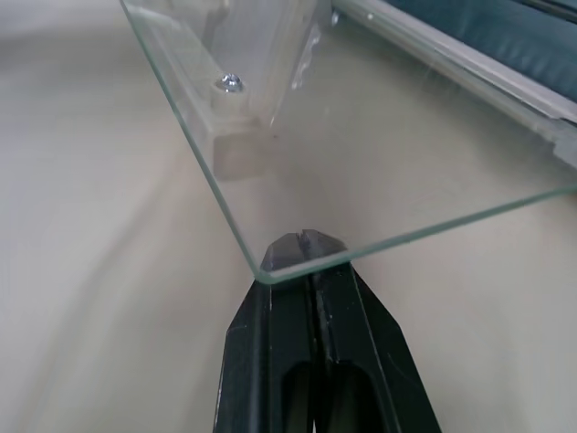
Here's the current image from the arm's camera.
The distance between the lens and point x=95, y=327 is 13.5 cm.
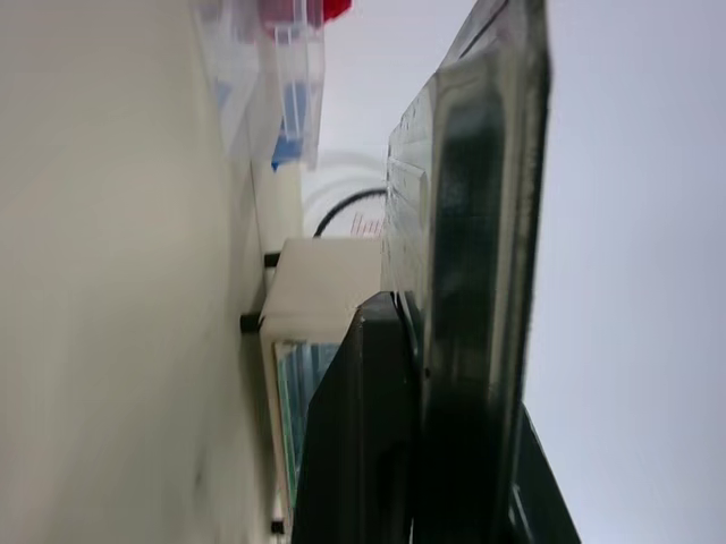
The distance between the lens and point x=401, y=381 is 6.5 cm.
